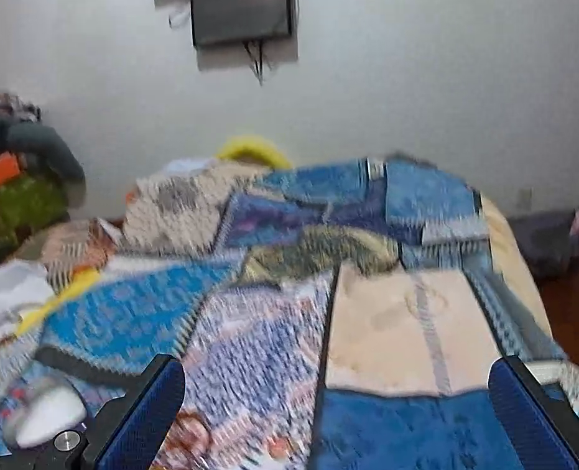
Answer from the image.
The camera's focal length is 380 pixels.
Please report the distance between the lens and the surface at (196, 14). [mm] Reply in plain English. In camera coordinates, the surface at (196, 14) has a depth of 1315 millimetres.
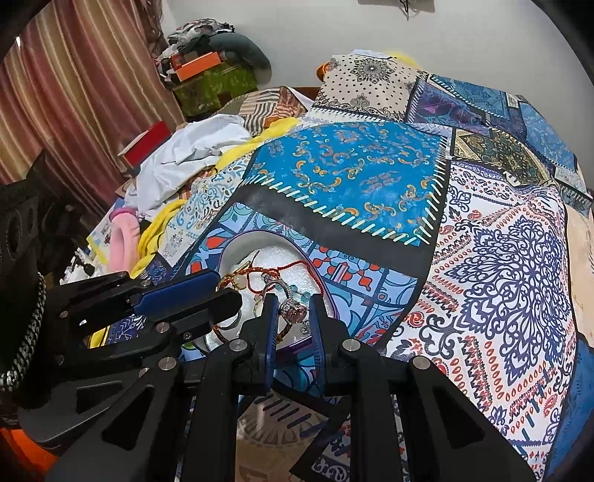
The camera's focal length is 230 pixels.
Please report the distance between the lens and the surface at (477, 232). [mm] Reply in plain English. In camera coordinates, the surface at (477, 232) has a depth of 148 millimetres.
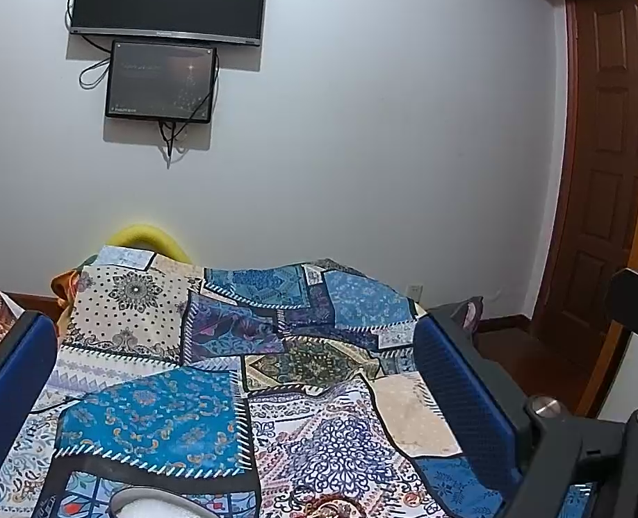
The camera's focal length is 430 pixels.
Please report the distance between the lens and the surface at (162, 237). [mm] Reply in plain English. In camera coordinates, the surface at (162, 237) has a depth of 1595 millimetres.
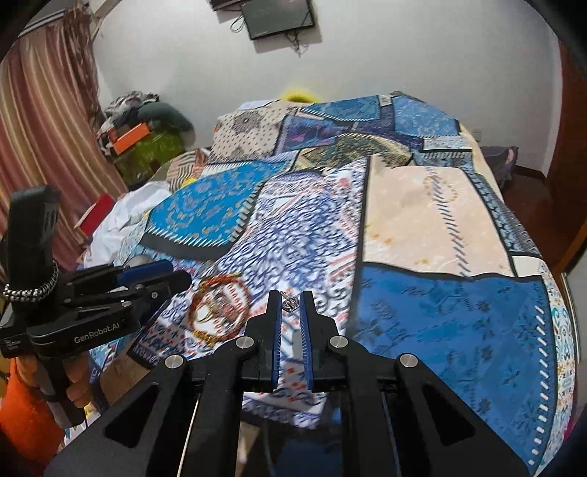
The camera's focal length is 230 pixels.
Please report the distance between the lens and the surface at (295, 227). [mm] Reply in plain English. In camera coordinates, the surface at (295, 227) has a depth of 213 millimetres.
